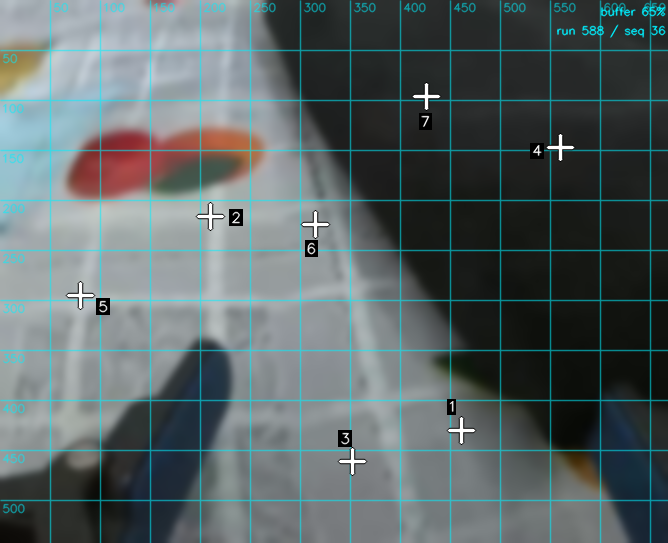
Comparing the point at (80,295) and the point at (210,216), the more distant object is the point at (210,216).
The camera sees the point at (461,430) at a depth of 116 mm.
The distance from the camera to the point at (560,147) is 131 mm.
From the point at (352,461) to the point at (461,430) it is 26 mm.
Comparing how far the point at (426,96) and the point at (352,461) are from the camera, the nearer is the point at (352,461).
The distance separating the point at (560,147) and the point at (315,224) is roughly 75 mm.
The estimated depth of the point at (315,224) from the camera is 161 mm.
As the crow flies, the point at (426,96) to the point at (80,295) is 123 mm.
